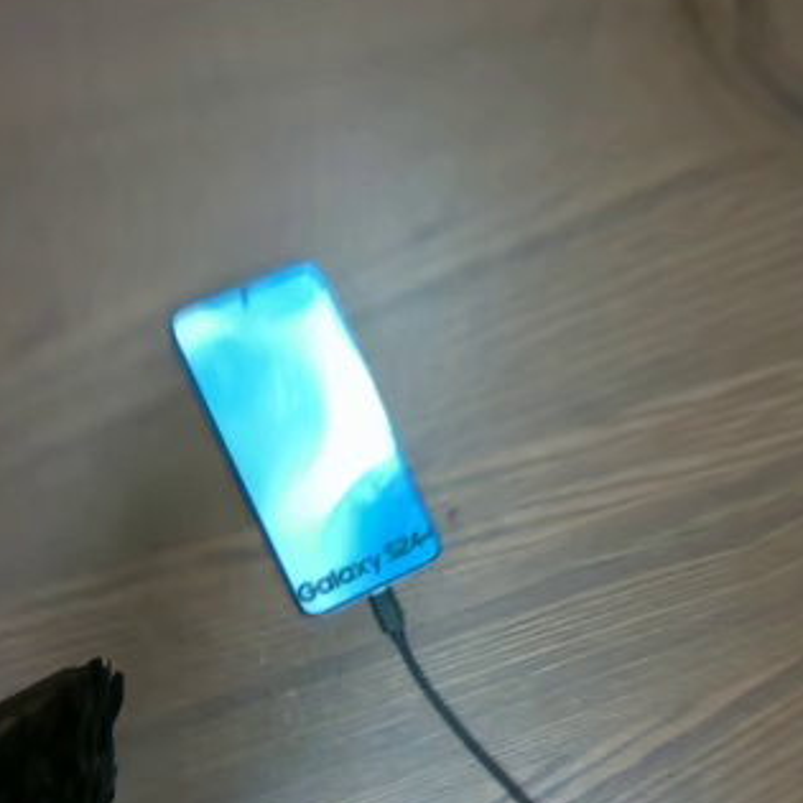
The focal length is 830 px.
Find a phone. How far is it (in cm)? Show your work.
Position in the image: (263, 335)
Opposite edges: (240, 289), (380, 587)
Apparent size = √((380 - 240)² + (587 - 289)²) = 329 px
True size ≈ 15.7 cm
Depth = focal length · true size / apparent size = 830 · 15.7 / 329 = 39.6 cm
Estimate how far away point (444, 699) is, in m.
0.421
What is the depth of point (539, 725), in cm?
43.3
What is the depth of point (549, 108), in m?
0.437
